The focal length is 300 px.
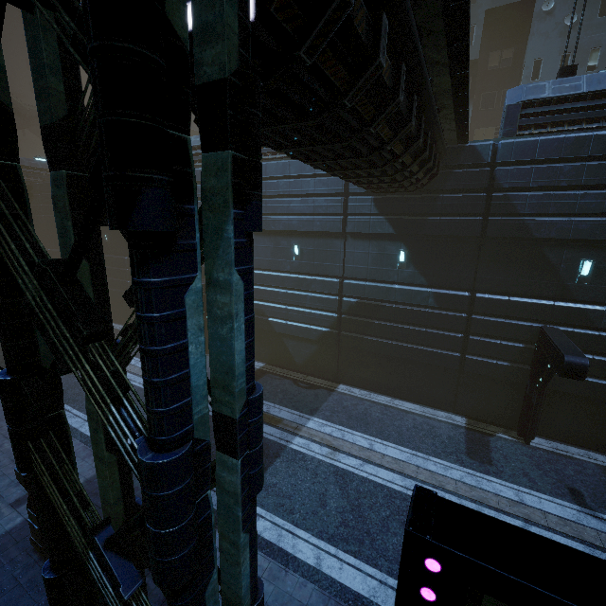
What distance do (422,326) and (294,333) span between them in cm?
711

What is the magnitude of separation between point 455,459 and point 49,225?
36.8 metres

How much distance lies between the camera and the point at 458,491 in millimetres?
10156

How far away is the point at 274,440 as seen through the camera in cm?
1241

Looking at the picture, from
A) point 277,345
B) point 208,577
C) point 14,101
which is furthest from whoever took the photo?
point 14,101

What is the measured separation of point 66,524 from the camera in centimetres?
363

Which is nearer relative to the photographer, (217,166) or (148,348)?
(148,348)

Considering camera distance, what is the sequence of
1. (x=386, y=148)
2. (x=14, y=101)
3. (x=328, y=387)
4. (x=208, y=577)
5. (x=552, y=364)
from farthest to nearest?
(x=14, y=101) → (x=328, y=387) → (x=552, y=364) → (x=386, y=148) → (x=208, y=577)

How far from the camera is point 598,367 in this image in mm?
11547

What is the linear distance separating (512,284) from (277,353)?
12.7 metres

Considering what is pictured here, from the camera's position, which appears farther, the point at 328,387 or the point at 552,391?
the point at 328,387

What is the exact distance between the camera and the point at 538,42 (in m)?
20.8

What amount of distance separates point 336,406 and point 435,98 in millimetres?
12773

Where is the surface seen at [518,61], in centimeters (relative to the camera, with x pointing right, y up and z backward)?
(1762, 1979, -2478)

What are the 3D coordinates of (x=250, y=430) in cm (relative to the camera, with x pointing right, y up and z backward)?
(-57, -138, -329)

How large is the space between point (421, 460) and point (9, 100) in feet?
45.6

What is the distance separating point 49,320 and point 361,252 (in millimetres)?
13738

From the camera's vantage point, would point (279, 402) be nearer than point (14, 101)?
Yes

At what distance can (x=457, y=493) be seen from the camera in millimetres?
10117

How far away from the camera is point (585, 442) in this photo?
12383 millimetres

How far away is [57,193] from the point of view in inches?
149

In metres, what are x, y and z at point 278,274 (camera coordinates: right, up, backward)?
(-1.39, 1.67, -17.50)

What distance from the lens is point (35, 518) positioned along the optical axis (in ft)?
25.2
